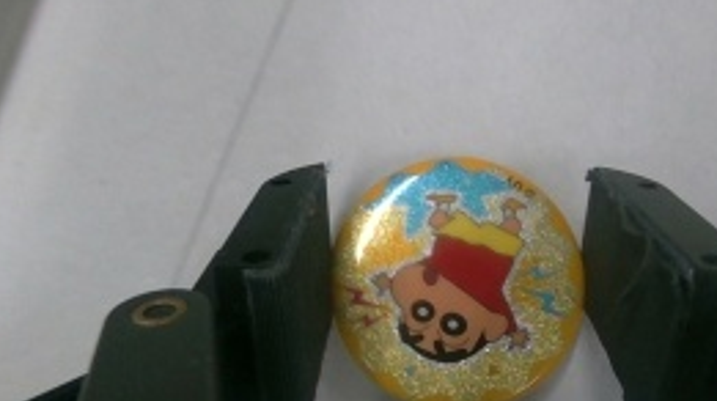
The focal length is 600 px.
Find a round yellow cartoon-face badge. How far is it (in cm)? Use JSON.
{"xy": [460, 265], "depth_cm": 9.5}
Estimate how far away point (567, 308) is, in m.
0.096
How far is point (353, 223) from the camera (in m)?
0.098
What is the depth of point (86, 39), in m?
0.120
